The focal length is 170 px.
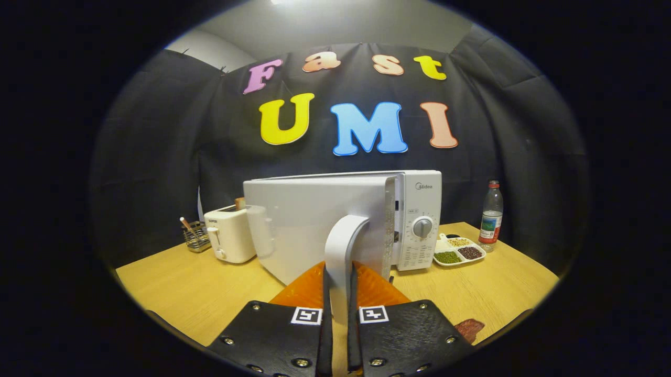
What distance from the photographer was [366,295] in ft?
0.282

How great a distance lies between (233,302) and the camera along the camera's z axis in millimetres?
214

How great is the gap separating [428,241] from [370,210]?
0.780 feet

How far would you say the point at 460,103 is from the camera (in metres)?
0.632

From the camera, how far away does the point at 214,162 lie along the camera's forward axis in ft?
2.585

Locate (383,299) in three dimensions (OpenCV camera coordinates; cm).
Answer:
(2.5, 6.9, 7.9)

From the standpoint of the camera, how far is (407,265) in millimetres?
308

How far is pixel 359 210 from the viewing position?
0.420 feet

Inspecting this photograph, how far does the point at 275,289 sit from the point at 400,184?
0.338 metres

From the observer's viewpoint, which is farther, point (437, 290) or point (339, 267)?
point (437, 290)

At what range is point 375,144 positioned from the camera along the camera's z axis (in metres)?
0.711

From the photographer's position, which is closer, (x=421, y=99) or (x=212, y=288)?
(x=212, y=288)

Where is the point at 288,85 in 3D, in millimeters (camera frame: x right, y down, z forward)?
(-298, -719, 750)

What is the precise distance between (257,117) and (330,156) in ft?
1.648

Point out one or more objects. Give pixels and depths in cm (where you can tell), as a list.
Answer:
- white toaster [229, 233]: 34.3 cm
- curved pale door handle [343, 240]: 11.4 cm
- white microwave [419, 209]: 27.8 cm
- water bottle [490, 212]
- wooden table [183, 292]
- wire basket [195, 234]

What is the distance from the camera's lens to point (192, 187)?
0.739 metres

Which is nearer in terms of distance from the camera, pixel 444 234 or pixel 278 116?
pixel 444 234

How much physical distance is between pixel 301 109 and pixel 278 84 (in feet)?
1.015
